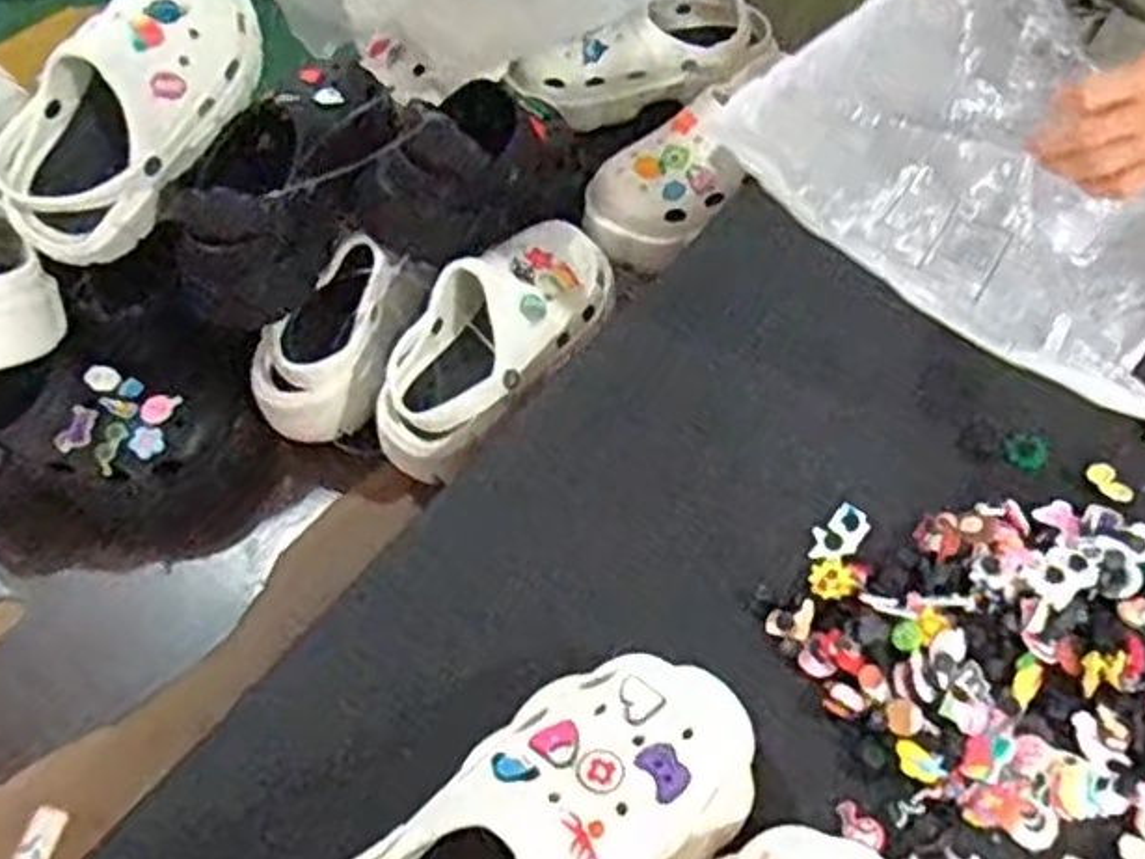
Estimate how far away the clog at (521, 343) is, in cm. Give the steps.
Opposite edges: (587, 234), (379, 448)
True size ~ 23.5 cm
Size in the image = sqrt((587 - 379)**2 + (448 - 234)**2) = 298 px
Focal length ~ 1100 px
Distance from the camera = focal length * true size / size in the image = 1100 * 23.5 / 298 = 86.7 cm
